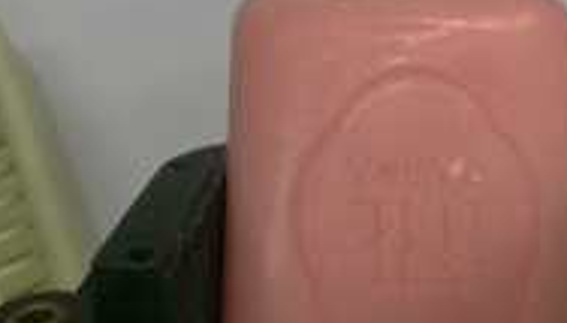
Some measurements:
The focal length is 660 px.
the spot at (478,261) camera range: 81 mm
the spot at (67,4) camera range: 234 mm
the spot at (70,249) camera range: 163 mm
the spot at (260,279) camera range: 83 mm
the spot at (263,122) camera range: 86 mm
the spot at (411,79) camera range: 85 mm
